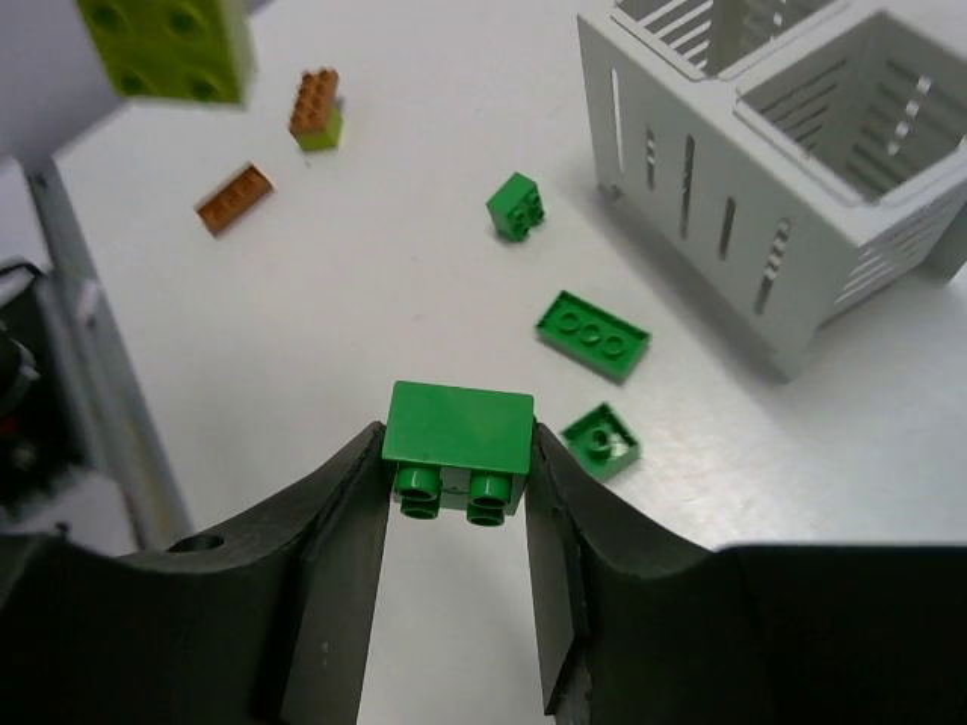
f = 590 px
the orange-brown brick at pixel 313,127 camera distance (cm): 48.4
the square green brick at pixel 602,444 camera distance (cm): 32.8
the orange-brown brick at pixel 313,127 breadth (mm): 37
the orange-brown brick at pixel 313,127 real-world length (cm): 6.7
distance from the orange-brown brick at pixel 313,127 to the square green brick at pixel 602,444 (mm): 353
